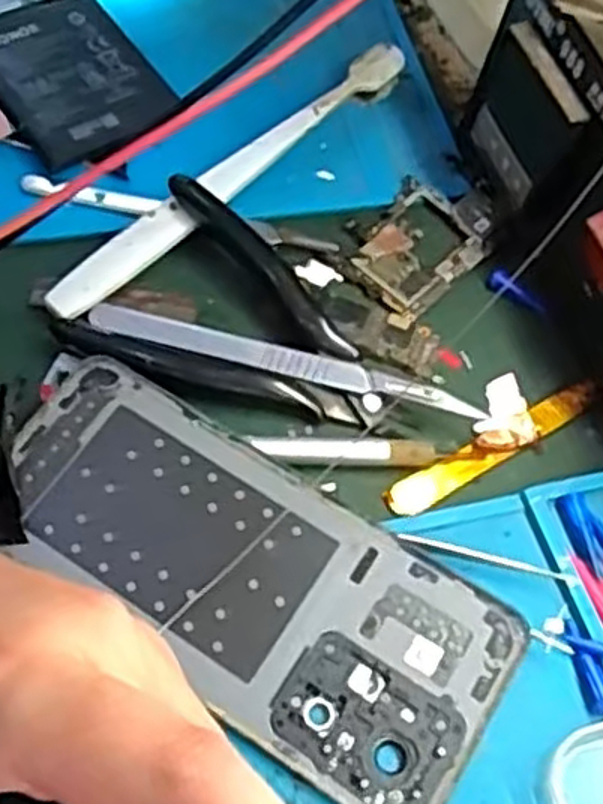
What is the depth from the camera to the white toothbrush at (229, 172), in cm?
35.2
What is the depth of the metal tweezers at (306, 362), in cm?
31.4
